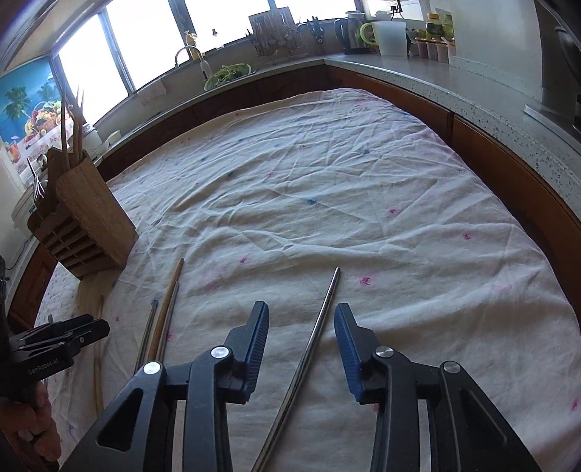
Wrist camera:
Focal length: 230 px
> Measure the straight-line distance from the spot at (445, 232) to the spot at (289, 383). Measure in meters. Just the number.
0.150
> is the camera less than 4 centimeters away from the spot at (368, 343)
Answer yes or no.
No
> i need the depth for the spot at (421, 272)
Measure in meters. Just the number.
0.133
